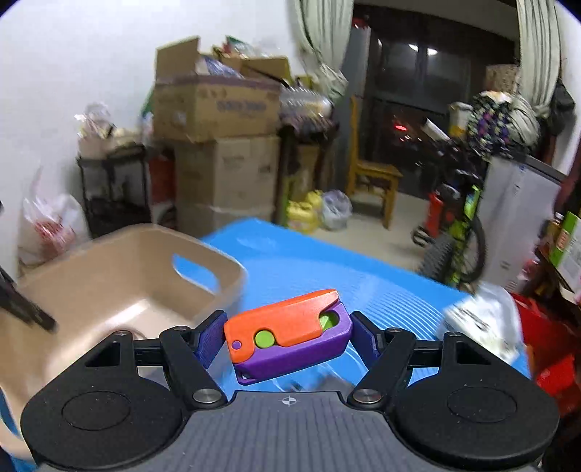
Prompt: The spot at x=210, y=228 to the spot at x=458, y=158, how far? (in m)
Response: Roughly 1.158 meters.

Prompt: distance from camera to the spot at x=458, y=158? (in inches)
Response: About 40.6 inches from the camera.

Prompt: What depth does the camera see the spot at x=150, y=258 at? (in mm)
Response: That's 350 millimeters.

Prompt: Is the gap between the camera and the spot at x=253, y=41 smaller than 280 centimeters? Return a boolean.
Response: True

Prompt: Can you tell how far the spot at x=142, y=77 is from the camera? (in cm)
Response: About 104.3 centimeters from the camera.

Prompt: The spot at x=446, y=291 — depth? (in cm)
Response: I'd say 48.3 centimeters.

